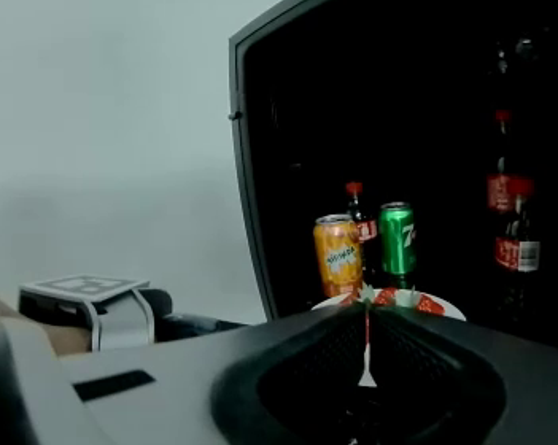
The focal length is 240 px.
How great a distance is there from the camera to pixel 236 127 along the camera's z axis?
289 millimetres

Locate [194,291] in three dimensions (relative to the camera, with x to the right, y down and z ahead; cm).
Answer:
(-21.4, 17.0, 62.7)

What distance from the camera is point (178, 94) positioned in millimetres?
562

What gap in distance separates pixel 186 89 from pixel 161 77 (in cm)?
6.9

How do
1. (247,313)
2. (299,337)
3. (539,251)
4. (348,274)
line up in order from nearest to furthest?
(299,337)
(539,251)
(348,274)
(247,313)

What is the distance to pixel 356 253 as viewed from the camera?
1.020 feet

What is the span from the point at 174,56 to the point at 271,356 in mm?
695

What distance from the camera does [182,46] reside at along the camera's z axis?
54.3 centimetres

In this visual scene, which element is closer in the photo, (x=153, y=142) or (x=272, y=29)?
(x=272, y=29)

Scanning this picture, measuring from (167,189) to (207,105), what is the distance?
230 millimetres

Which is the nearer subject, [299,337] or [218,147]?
[299,337]

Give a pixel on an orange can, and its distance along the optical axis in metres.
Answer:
(336, 255), 0.307 metres

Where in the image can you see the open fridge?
[417, 75]

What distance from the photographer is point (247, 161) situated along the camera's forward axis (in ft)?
0.94

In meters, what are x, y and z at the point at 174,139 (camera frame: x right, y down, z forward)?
(-0.258, -0.188, 0.573)

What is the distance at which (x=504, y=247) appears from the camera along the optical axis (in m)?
0.16

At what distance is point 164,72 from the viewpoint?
0.53 m

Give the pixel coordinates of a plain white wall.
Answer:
[69, 105]

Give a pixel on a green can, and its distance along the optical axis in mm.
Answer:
(398, 237), 326 mm

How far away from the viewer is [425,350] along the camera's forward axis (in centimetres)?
6.7
